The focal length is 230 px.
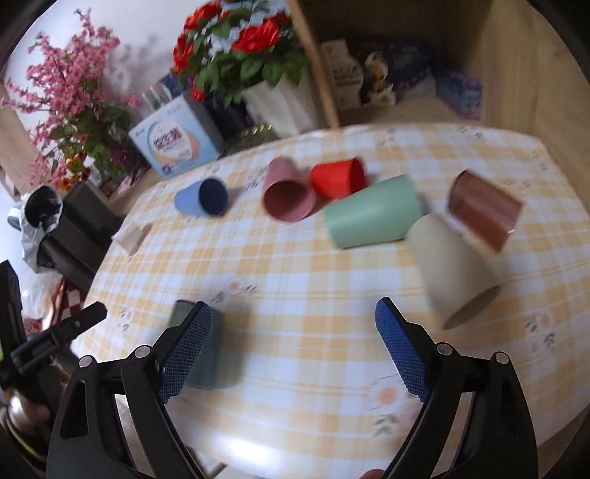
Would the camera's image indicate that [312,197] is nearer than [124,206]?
Yes

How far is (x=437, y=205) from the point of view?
267 millimetres

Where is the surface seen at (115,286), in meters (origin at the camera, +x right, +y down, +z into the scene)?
(-0.407, 0.097, 0.407)

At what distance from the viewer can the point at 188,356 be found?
0.082 m

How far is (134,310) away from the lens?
13.24 inches

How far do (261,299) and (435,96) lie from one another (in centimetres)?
77.9

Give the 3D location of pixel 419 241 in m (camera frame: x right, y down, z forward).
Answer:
(0.126, -0.003, 0.199)

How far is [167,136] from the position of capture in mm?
575

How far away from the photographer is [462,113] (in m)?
0.391

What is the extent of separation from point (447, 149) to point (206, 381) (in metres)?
0.532

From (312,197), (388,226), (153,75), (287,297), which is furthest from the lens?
(153,75)

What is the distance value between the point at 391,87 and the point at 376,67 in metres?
0.075

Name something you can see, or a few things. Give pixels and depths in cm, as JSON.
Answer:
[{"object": "dark teal cup", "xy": [207, 354], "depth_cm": 24.8}]

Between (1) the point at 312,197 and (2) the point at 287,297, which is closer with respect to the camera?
(2) the point at 287,297

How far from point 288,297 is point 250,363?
90mm

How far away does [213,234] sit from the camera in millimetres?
378

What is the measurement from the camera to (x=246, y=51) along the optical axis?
10.42 inches

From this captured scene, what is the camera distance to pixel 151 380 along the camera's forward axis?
0.185ft
